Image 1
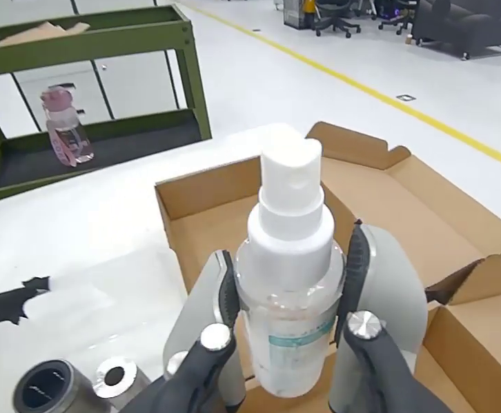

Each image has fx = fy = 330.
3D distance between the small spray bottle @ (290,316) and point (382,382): 0.04 m
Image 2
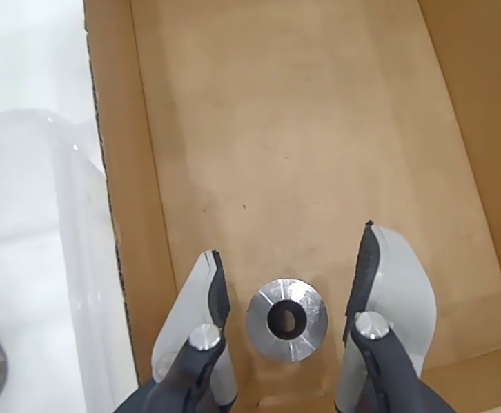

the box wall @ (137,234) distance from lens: 0.17 m
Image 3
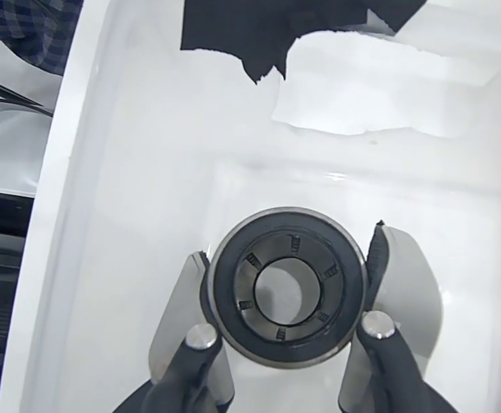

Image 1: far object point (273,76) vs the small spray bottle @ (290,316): Point (273,76)
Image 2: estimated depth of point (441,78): 0.22 m
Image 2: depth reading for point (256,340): 0.14 m
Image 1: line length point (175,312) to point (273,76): 2.76 m
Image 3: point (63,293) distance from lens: 0.08 m
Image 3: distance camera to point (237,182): 0.18 m
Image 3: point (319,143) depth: 0.16 m
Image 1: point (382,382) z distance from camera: 0.07 m
